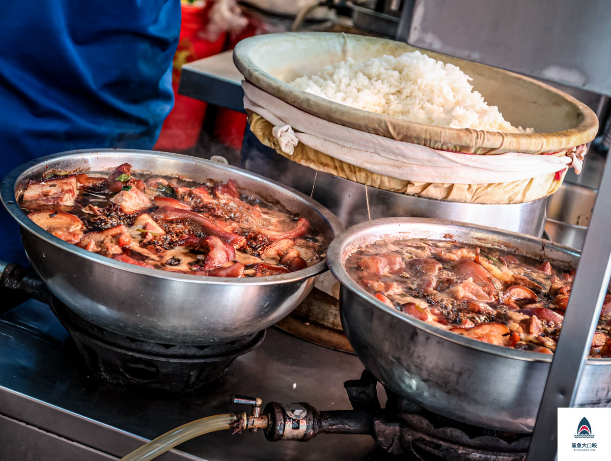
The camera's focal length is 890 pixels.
- the braised pork belly slice seen at x=132, y=201 depth (from camera): 120.5cm
- the fatty pork chunk seen at x=51, y=193 len: 7.6cm
- the stainless steel container seen at x=385, y=201 / the braised pork belly slice seen at x=132, y=201 larger: the stainless steel container
- the metal pipe seen at x=346, y=422_width: 2.8cm
